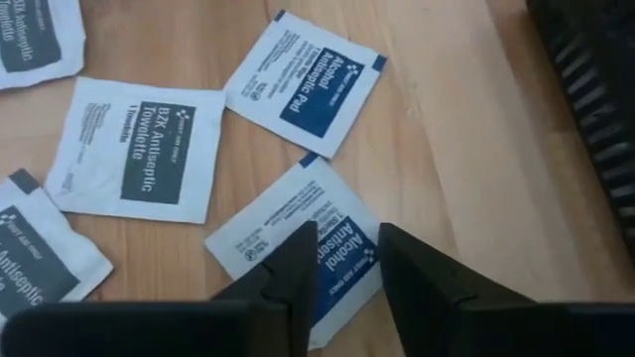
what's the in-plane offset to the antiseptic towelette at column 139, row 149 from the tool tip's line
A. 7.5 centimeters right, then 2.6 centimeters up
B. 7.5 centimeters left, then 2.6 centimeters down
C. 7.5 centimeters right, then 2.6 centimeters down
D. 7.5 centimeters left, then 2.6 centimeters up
D
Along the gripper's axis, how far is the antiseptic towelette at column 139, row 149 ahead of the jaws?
1.6 centimeters.
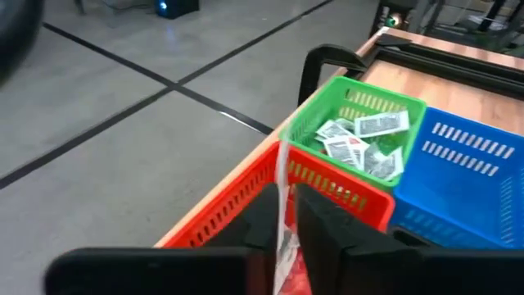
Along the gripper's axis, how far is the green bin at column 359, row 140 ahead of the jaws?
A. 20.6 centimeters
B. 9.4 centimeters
A
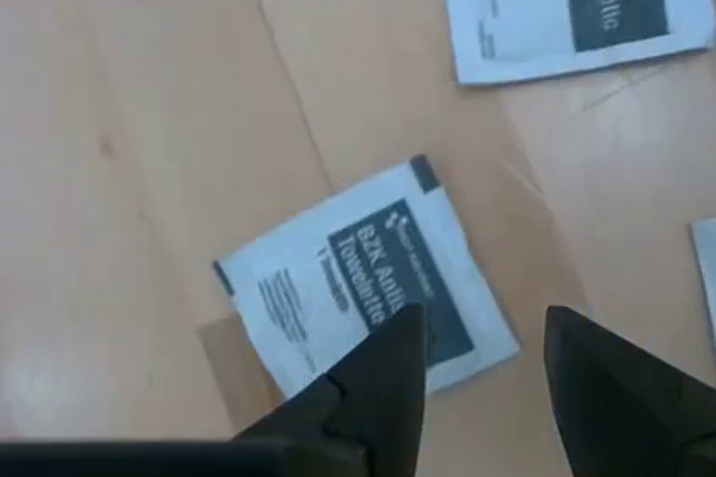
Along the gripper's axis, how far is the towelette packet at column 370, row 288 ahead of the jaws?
1.7 centimeters.
